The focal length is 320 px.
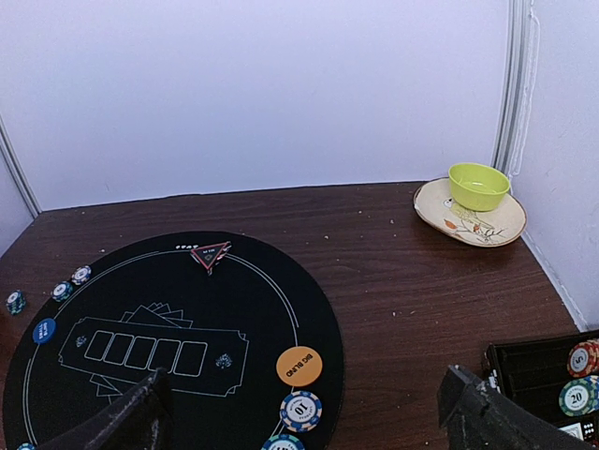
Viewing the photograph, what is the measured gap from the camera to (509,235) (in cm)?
41.7

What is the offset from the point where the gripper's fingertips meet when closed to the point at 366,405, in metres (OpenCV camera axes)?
(0.059, 0.124, 0.181)

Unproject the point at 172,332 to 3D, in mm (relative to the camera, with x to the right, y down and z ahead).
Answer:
(-165, 137, 360)

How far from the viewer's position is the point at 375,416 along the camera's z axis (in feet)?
0.859

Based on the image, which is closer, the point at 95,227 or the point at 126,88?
the point at 126,88

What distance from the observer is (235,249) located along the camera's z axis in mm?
482

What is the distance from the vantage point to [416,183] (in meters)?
0.606

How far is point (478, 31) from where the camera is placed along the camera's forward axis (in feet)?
1.447

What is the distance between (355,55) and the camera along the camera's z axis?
491 mm

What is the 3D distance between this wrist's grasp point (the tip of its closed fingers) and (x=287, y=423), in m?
0.214

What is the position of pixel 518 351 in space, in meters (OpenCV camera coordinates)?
(0.224, 0.134, 0.262)

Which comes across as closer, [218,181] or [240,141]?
[240,141]

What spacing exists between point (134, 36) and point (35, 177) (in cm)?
49.0

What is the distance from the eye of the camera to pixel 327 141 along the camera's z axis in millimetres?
581

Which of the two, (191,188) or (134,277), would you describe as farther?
(191,188)

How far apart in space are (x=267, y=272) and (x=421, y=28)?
47.6cm

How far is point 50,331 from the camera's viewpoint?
35.0cm

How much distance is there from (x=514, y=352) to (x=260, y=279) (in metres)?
0.328

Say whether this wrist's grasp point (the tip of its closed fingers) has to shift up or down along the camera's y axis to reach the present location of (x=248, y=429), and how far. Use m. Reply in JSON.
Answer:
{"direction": "down", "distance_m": 0.145}

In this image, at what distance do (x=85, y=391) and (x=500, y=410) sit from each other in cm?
41.6

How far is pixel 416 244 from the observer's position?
1.507 ft

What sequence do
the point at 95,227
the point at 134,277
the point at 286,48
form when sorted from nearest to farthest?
the point at 134,277 → the point at 286,48 → the point at 95,227

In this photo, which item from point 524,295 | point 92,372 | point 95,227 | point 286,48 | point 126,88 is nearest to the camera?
point 92,372

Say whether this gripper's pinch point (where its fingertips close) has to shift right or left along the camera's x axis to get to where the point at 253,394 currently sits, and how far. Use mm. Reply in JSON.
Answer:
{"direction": "left", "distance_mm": 54}

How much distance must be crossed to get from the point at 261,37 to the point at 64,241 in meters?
0.573

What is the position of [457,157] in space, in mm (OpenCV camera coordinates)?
(310, -131, 586)

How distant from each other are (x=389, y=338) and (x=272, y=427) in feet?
0.524
